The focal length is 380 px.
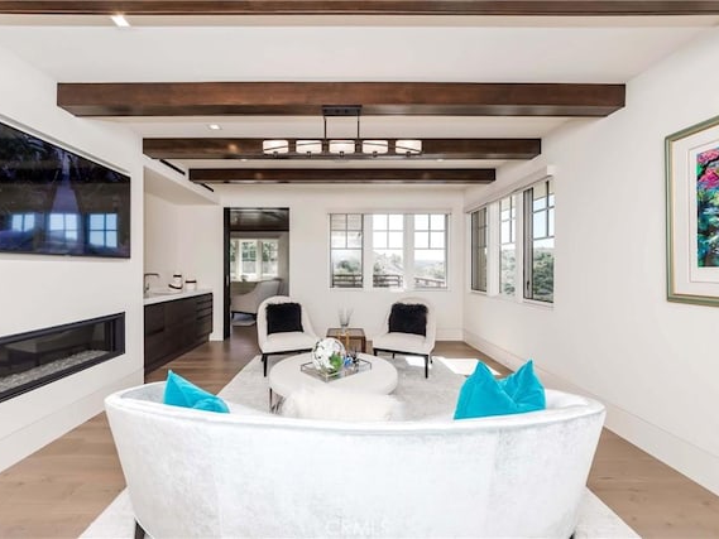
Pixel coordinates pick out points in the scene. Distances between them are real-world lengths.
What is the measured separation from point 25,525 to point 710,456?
3696 millimetres

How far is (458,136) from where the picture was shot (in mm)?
4097

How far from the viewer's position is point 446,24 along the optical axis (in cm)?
214

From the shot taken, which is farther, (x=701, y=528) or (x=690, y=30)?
(x=690, y=30)

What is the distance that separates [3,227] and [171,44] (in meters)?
1.55

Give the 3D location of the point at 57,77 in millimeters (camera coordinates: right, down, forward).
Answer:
(-2216, -1407, 2677)

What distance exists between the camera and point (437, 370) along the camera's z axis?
179 inches

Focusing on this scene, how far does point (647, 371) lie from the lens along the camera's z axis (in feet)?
8.89

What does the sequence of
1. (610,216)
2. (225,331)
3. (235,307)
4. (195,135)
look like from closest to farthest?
(610,216)
(195,135)
(225,331)
(235,307)

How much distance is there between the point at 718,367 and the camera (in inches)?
87.6

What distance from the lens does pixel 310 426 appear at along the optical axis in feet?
4.11

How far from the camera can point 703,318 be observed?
7.58 ft

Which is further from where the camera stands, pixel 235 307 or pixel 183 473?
pixel 235 307

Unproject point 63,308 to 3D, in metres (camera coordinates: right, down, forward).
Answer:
(-2.26, 0.30, 2.79)

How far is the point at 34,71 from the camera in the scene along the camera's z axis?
254cm

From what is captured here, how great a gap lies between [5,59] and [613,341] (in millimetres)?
4716

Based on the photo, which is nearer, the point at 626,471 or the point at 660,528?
the point at 660,528

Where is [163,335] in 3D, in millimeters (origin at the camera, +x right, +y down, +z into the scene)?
(-2463, 826, 4635)

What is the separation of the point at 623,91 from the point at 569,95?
0.41 m

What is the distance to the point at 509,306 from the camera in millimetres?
4837

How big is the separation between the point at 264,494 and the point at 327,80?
8.66 ft

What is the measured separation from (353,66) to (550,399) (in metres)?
2.34

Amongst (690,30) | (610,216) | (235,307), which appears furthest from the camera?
(235,307)
